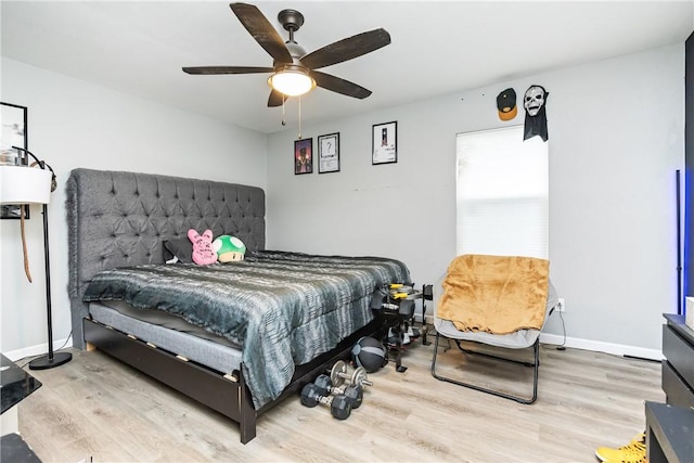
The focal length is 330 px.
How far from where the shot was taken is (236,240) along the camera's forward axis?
3.54 m

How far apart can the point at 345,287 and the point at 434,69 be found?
1933mm

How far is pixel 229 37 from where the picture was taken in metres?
2.23

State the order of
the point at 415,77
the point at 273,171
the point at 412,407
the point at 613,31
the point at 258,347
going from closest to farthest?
the point at 258,347 → the point at 412,407 → the point at 613,31 → the point at 415,77 → the point at 273,171

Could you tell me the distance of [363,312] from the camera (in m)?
2.38

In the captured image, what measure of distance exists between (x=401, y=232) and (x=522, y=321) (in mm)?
1650

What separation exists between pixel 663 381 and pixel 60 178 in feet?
13.6

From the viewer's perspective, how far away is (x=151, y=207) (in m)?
3.11

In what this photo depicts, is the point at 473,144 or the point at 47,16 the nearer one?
the point at 47,16

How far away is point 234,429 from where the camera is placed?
168cm

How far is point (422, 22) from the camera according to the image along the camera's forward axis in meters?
2.09

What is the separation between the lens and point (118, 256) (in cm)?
285

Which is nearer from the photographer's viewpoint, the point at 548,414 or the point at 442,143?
the point at 548,414

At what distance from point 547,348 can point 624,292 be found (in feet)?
2.36

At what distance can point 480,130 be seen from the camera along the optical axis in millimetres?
3086

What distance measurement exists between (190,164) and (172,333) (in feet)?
7.69

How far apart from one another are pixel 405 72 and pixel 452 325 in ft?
6.72

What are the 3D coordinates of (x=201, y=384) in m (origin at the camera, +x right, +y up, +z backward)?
(-0.76, -0.80, -1.73)

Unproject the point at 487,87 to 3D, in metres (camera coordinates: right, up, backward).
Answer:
(1.29, 1.33, -3.05)

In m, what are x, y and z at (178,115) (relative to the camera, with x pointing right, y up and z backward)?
(-1.81, 1.24, -3.55)

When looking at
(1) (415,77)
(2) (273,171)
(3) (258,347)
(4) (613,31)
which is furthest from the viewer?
(2) (273,171)

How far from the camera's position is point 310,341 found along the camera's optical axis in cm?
187
